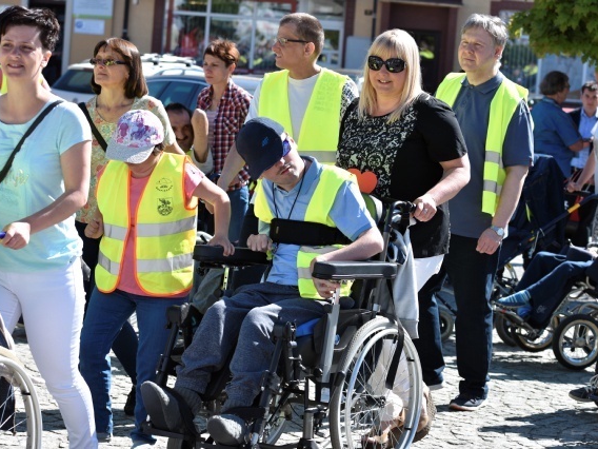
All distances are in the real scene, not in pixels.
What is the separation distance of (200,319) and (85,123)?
1046 mm

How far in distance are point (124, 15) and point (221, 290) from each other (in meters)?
34.1

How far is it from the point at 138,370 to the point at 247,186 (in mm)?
4738

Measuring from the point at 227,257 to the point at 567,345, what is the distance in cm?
495

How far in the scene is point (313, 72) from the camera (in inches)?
407

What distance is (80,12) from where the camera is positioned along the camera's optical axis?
4211 centimetres

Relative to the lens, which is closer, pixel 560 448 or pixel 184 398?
pixel 184 398

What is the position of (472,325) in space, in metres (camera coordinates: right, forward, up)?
(0.98, 10.57, -0.57)

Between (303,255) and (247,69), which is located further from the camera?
(247,69)

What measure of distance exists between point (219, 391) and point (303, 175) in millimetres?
1098

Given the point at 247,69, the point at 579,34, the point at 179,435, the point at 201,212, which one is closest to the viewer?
the point at 179,435

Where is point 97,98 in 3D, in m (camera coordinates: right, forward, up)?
(-1.12, 10.37, 0.70)

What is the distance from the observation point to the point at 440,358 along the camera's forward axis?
10.3 metres

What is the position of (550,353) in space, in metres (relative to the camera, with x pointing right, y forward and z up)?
(1.80, 13.46, -0.93)

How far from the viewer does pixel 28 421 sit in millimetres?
7068

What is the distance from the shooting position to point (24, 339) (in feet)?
40.6

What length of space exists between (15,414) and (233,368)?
971 millimetres

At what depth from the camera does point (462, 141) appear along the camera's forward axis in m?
9.18

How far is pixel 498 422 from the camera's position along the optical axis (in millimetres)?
10234

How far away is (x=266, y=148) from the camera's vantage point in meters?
7.81

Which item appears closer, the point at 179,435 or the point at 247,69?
the point at 179,435

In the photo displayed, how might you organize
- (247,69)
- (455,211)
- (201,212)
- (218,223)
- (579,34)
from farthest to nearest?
(247,69) → (579,34) → (201,212) → (455,211) → (218,223)

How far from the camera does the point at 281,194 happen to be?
8212 mm
